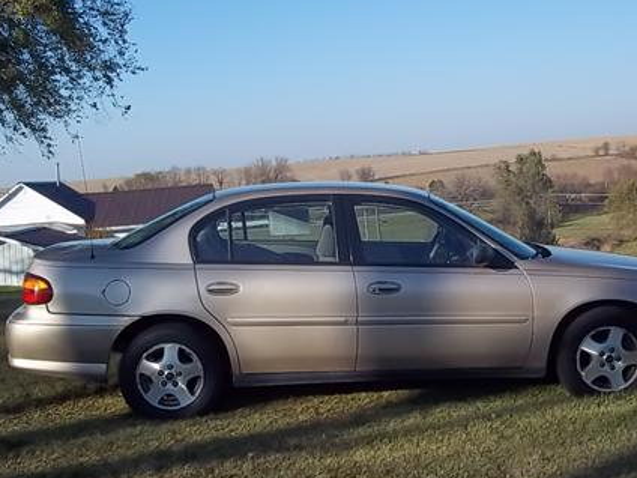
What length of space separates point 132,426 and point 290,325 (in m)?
1.11

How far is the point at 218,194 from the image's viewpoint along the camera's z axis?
634 cm

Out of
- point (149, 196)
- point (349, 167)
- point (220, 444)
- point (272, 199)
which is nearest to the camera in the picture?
point (220, 444)

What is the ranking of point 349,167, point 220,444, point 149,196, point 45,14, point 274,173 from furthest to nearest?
point 149,196
point 349,167
point 274,173
point 45,14
point 220,444

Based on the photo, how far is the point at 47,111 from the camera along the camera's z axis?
37.6 ft

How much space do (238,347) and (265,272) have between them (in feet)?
1.61

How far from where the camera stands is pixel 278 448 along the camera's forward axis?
201 inches

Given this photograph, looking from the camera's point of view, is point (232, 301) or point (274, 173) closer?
point (232, 301)

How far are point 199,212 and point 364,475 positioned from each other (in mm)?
2276

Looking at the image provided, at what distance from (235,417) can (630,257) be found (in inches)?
120

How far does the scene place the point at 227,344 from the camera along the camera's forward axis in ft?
19.4

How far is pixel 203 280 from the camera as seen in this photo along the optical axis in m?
5.94

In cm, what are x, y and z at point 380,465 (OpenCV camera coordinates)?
(31, 111, 471)

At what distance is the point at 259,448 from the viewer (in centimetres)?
511

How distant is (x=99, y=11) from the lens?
35.9 ft

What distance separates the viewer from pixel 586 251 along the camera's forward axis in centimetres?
695

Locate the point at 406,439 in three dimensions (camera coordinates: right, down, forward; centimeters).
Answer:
(47, 108, 514)

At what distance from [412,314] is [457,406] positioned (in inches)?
24.6

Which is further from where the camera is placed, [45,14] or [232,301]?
[45,14]

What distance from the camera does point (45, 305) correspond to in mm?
6019

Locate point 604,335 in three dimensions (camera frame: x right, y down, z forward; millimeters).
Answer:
(1810, 613, 6001)

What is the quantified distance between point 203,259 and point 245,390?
1.11m

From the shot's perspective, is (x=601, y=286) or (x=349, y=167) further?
(x=349, y=167)
